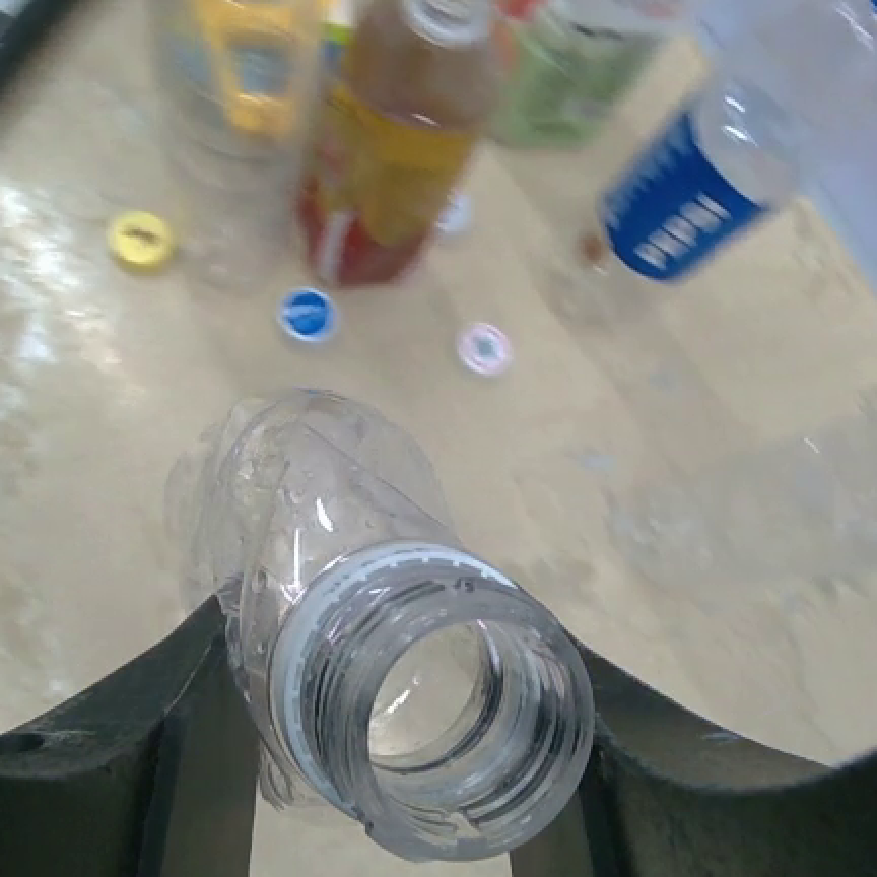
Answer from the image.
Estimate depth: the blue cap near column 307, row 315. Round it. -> Roughly 16 inches.
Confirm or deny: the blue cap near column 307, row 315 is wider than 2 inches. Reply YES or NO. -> NO
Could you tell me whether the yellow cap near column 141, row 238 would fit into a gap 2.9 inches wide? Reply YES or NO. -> YES
